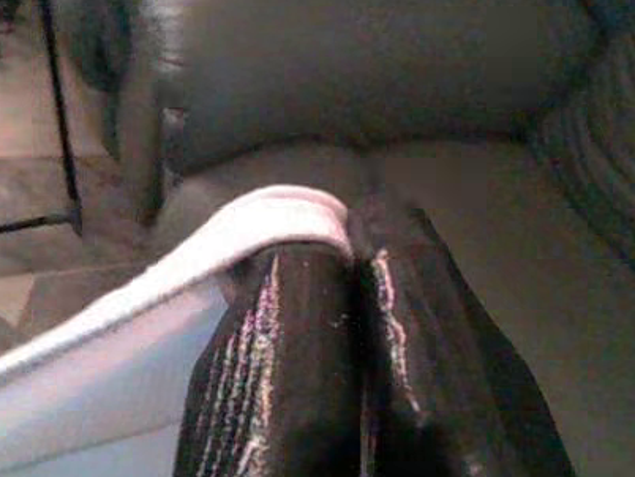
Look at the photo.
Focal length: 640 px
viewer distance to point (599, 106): 70.1 centimetres
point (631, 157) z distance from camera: 66.3 centimetres
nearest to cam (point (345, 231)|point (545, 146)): point (345, 231)
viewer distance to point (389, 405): 6.3 centimetres
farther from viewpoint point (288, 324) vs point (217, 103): point (217, 103)
